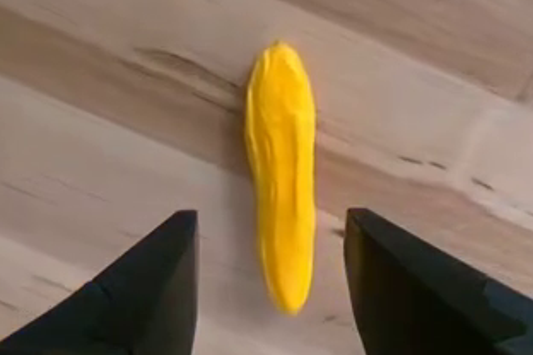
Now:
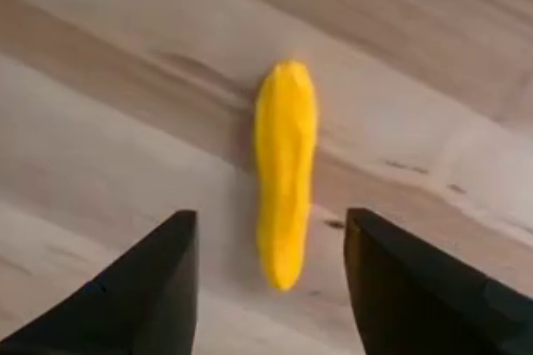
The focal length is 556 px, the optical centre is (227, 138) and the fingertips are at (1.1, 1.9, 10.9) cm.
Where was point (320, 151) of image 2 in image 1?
[322, 148]
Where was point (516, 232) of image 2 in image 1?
out of view
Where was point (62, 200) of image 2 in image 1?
[46, 223]
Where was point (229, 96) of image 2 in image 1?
[218, 93]
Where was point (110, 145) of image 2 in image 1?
[94, 157]
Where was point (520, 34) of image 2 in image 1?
out of view
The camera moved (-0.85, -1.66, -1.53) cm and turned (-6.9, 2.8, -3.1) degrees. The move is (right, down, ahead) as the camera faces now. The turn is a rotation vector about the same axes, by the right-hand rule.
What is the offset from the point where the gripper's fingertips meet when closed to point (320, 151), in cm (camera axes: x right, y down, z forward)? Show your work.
Same point in image 1: (322, 148)
Lens distortion: small
Corrected for the turn = (322, 148) rotated by (6.9, -2.8, 3.1) degrees = (296, 85)
Parallax in y = 85 − 151 = -66 px
Pixels from centre = 85 − 138 = -53 px
Depth = (focal length × move down − pixels from centre × move ahead) ÷ parallax = (556 × (-1.66) − (-53) × (-1.53)) ÷ (-66) = (-922.96 − 81.09) ÷ (-66) = -1004.05 ÷ (-66) = 15.2 cm
Right of the camera = (x − centre x) × depth ÷ focal length = (320 − 227) × 15.2 ÷ 556 = 2.5 cm
Down from the camera = (y − centre y) × depth ÷ focal length = (151 − 138) × 15.2 ÷ 556 = 0.4 cm
Offset = (right, down, depth) − fingertips = (2.5, 0.4, 15.2) − (1.1, 1.9, 10.9) = (1.4, -1.5, 4.3) cm
If I closed now, would that point be between the fingertips? no
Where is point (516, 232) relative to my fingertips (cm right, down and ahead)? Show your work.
Same point in image 1: out of view, so can't triangulate
Depth ≈ 16.3 cm
Right of the camera = (x − centre x) × depth ÷ focal length = (516 − 227) × 16.3 ÷ 556 = 8.5 cm
Down from the camera = (y − centre y) × depth ÷ focal length = (232 − 138) × 16.3 ÷ 556 = 2.8 cm
Offset = (right, down, depth) − fingertips = (8.5, 2.8, 16.3) − (1.1, 1.9, 10.9) = (7.4, 0.9, 5.4) cm
If I closed now, would that point be between the fingertips? no
